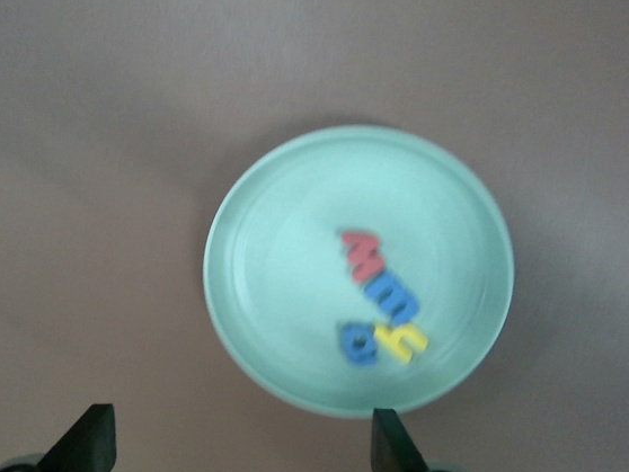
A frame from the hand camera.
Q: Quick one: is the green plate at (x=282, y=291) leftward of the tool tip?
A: No
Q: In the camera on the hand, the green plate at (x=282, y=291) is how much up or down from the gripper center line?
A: 0.029 meters up
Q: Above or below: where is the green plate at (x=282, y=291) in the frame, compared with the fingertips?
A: Above
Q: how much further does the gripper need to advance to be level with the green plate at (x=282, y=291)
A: 0.160 meters
